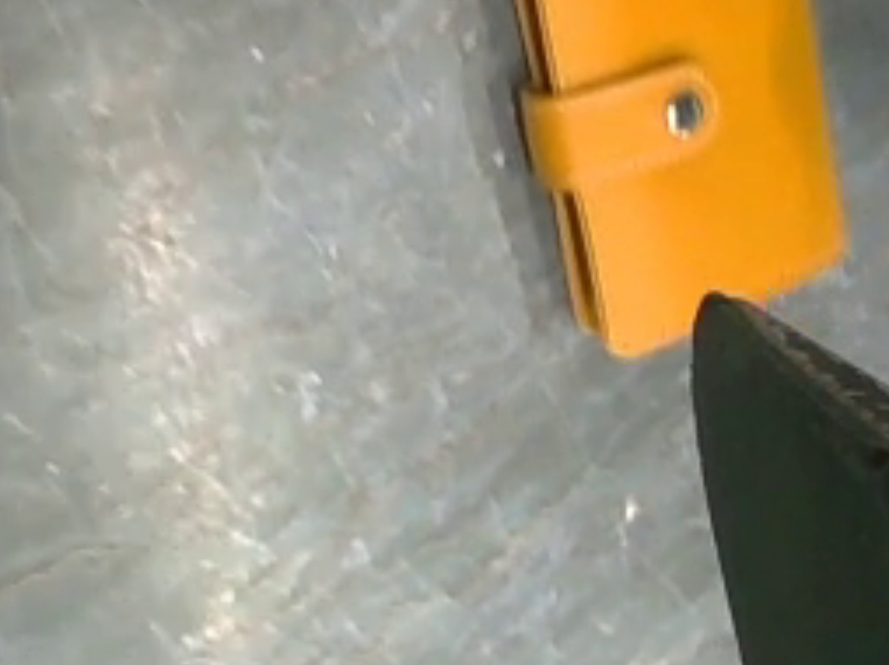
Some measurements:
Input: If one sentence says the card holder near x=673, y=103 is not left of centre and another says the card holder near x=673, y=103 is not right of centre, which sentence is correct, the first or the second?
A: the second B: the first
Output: B: the first
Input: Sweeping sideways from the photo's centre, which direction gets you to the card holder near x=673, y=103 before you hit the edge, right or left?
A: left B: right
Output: B: right
